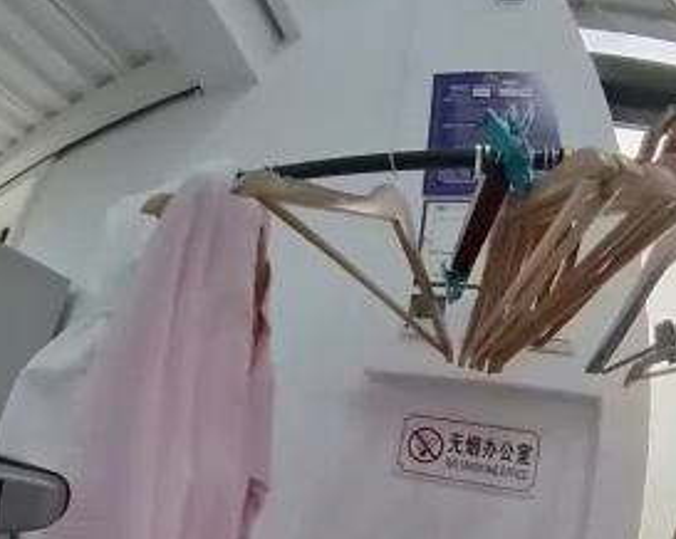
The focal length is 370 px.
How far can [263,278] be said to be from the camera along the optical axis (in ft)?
1.908

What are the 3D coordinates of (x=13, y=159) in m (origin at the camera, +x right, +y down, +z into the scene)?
(-1.986, -0.862, 2.017)

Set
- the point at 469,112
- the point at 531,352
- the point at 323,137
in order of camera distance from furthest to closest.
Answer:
the point at 323,137 → the point at 469,112 → the point at 531,352

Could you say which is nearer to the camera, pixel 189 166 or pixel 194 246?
pixel 194 246

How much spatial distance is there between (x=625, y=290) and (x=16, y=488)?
841mm

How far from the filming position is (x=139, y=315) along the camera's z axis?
21.9 cm

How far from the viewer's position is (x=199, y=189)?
279 mm

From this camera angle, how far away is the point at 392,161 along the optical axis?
515mm

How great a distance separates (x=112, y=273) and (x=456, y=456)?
62.5 cm

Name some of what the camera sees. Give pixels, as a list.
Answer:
- wooden hanger (342, 228)

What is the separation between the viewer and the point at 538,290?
337 millimetres

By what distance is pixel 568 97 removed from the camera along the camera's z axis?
0.903 meters

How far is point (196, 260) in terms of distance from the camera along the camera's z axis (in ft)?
0.878

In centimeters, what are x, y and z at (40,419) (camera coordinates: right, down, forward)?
(-41.1, 17.5, 39.7)

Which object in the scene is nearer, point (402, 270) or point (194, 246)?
point (194, 246)

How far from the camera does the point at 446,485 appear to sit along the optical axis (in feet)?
1.848

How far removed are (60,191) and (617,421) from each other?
2260 mm

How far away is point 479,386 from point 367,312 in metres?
0.268
